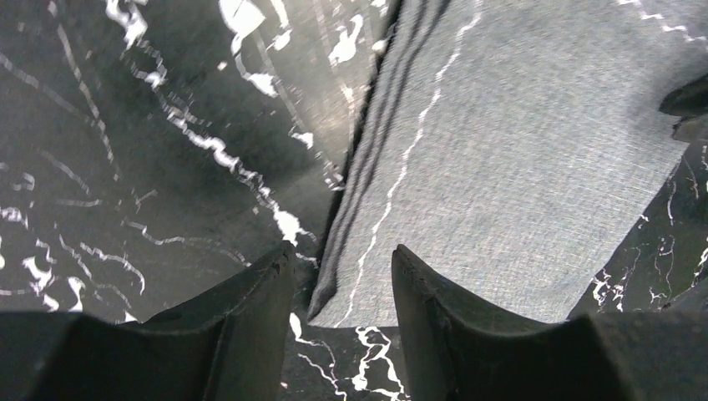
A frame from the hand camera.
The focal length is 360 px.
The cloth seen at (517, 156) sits 142 mm from the gripper's fingertips.
